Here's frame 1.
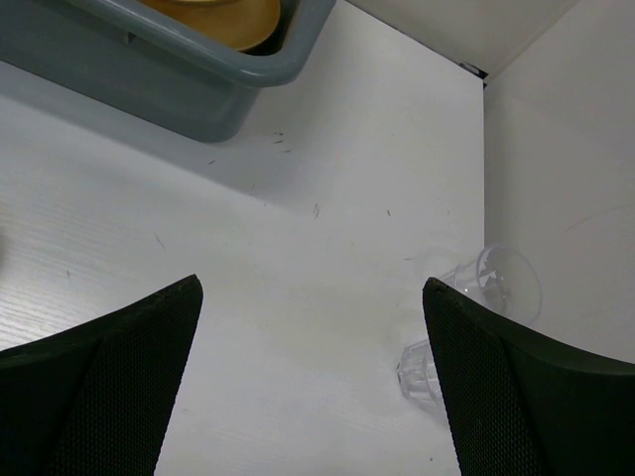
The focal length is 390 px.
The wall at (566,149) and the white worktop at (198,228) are 43.3 cm apart.
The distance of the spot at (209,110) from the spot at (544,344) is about 31.9 cm.
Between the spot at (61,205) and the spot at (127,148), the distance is 7.5 cm.
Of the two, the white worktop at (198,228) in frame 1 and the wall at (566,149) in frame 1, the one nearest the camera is the white worktop.
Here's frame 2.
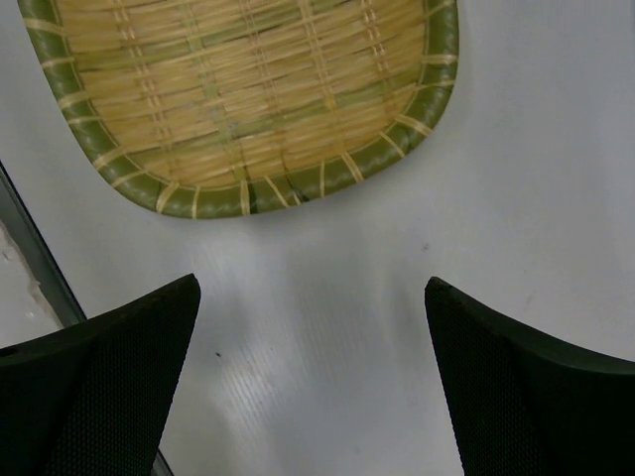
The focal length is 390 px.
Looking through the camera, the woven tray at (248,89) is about 18.0 cm away.
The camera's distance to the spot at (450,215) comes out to 20.7 cm.
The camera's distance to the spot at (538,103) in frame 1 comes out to 54.4 cm.
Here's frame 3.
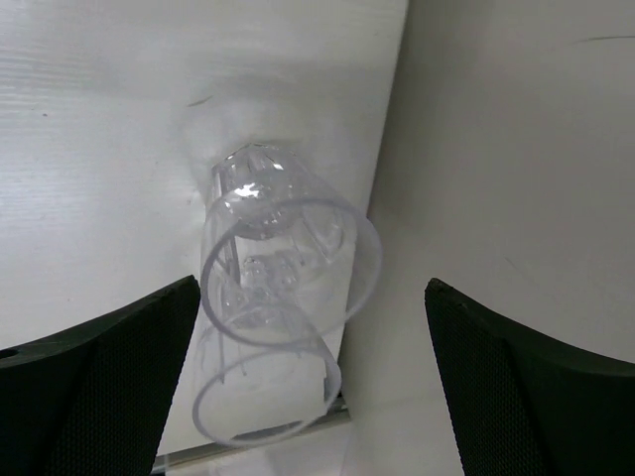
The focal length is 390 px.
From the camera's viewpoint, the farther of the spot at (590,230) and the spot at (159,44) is the spot at (159,44).
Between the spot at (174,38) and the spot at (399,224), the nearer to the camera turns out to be the spot at (174,38).
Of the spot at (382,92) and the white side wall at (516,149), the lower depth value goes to the white side wall at (516,149).
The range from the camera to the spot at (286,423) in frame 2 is 23.7 cm.
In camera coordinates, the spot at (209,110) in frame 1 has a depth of 33.5 cm.
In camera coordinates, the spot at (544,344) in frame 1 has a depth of 8.4 cm.
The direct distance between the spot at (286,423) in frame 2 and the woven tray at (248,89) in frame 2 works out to 19.2 cm.
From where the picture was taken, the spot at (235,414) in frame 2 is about 23.4 cm away.
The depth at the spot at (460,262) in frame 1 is 46.8 cm.
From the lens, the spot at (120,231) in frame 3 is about 22.4 cm away.
